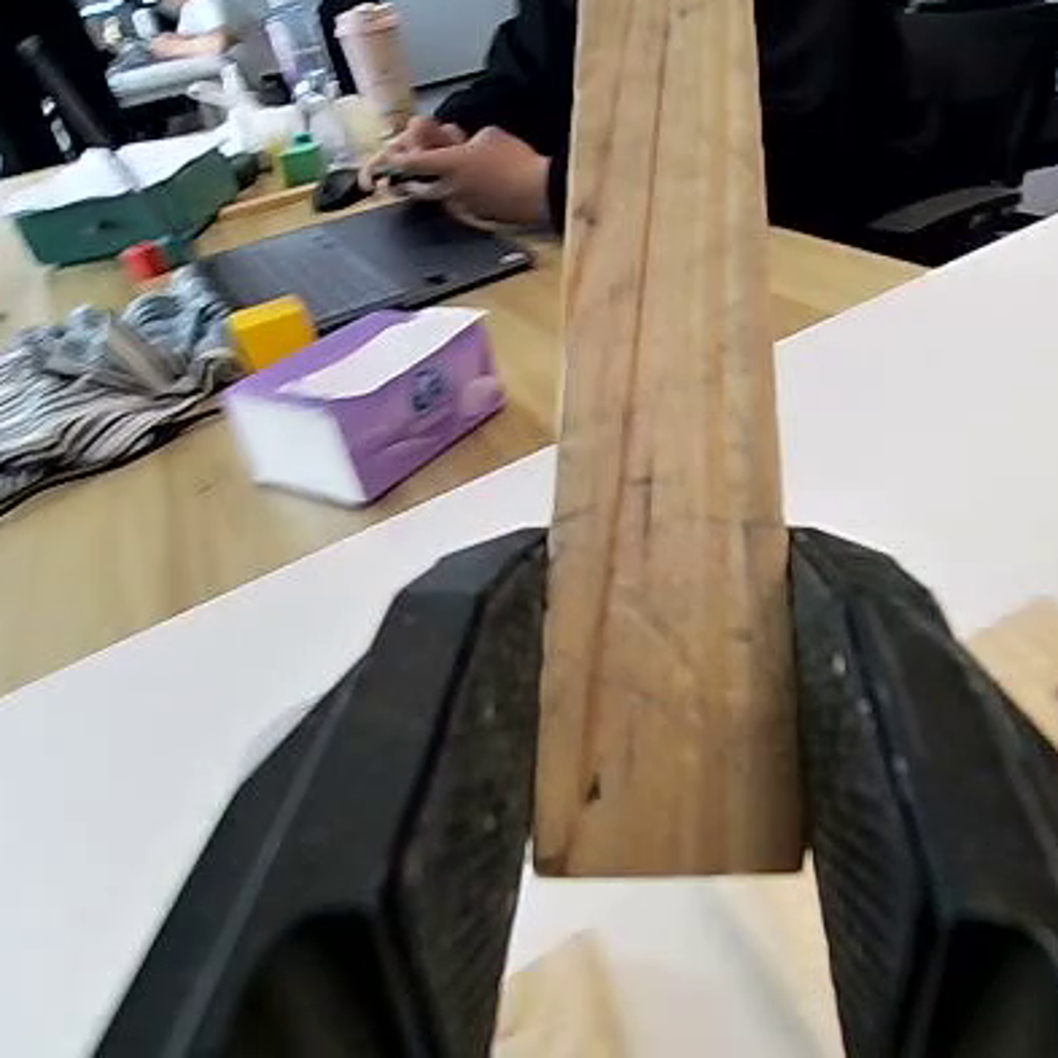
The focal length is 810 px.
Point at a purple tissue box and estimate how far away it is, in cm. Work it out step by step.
Position in the image: (359, 410)
Edge pixels: (253, 470), (488, 344)
Span in the image = √((488 - 253)² + (470 - 344)²) = 267 px
Real span ≈ 16.0 cm
Distance from the camera = focal length · real span / span in the image = 810 · 16.0 / 267 = 48.5 cm
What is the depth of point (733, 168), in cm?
11.5
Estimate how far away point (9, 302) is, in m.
0.847
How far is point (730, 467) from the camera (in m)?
0.097
